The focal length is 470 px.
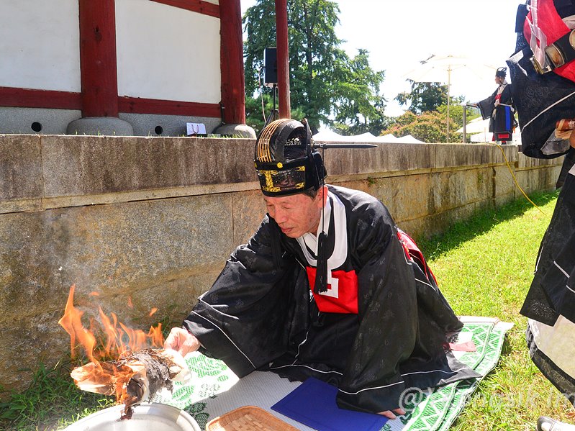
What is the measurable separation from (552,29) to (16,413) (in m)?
3.36

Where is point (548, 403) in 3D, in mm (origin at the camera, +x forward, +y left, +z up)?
(2818, -1536, -1105)

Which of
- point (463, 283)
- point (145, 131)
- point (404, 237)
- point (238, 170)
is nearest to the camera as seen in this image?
point (404, 237)

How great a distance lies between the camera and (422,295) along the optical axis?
304cm

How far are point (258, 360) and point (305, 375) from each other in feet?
1.06

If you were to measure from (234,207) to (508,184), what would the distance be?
941 cm

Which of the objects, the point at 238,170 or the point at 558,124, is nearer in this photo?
the point at 558,124

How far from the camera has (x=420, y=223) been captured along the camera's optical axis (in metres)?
7.53

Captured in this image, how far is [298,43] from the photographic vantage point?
32084 millimetres

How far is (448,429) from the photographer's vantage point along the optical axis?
2.56 m

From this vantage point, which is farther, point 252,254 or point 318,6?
point 318,6

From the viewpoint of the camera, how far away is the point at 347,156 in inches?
221

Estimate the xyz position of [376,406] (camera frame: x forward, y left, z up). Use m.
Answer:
(2.57, -0.48, -1.03)

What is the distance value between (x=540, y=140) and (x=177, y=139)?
2398 mm

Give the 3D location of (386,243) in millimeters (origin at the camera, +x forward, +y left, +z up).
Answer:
(2651, -549, -156)

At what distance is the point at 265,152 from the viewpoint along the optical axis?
8.39ft

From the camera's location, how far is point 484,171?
400 inches

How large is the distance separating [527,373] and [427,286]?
2.92 ft

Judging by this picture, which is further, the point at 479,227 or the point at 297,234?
the point at 479,227

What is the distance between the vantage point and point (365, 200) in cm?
284

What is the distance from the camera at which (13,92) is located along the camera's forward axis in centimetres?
603

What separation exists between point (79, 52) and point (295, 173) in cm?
543

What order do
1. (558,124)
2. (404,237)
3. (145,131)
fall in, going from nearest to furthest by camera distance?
(558,124) < (404,237) < (145,131)
